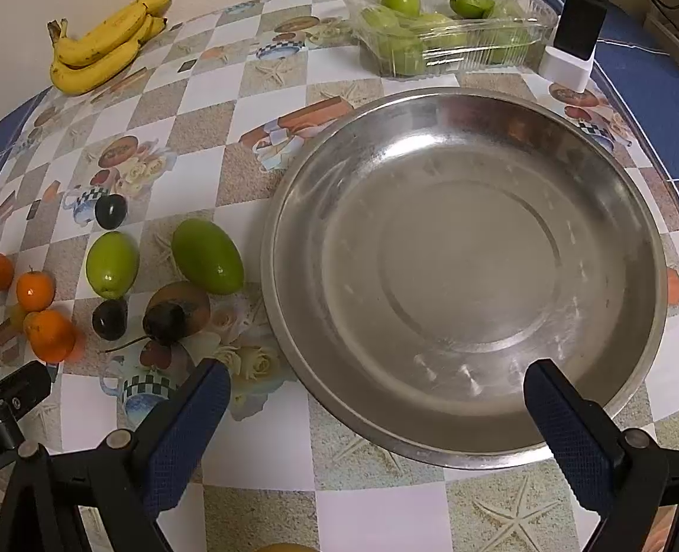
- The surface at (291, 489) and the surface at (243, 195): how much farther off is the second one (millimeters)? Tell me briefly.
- 83 mm.
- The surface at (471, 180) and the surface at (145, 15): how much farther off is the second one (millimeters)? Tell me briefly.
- 134 mm.
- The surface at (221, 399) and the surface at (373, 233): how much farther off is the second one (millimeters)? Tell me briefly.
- 117 mm.
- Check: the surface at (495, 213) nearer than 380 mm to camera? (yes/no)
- yes
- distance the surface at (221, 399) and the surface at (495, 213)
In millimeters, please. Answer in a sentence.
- I'd say 190 mm.
